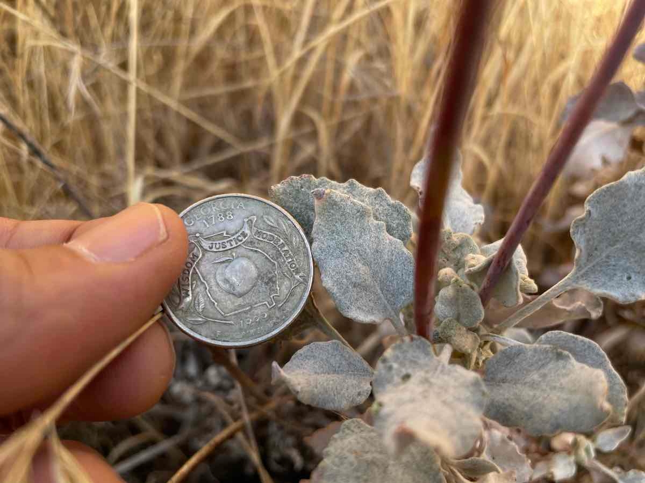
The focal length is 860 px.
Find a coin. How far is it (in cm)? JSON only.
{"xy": [241, 271], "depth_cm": 14.0}
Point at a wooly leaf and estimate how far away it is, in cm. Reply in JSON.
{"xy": [352, 189], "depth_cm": 13.2}
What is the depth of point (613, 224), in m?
0.122
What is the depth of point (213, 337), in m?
0.138
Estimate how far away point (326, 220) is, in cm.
12.4
